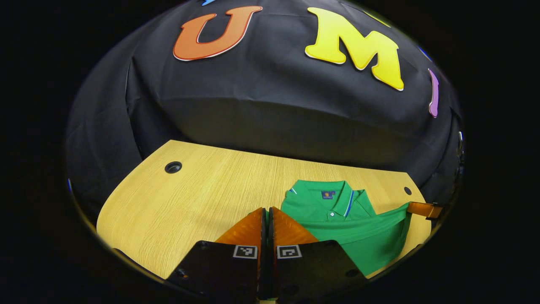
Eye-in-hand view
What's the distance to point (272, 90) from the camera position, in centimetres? 28.8 centimeters
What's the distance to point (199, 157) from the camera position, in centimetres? 34.6 centimeters
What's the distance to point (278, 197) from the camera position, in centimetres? 26.5 centimeters
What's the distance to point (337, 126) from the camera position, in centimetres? 31.8 centimeters
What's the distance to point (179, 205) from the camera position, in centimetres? 20.8 centimeters
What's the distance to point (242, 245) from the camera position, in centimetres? 7.7 centimeters
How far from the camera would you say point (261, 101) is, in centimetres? 30.5 centimeters
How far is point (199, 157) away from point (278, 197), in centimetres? 24.9 centimeters
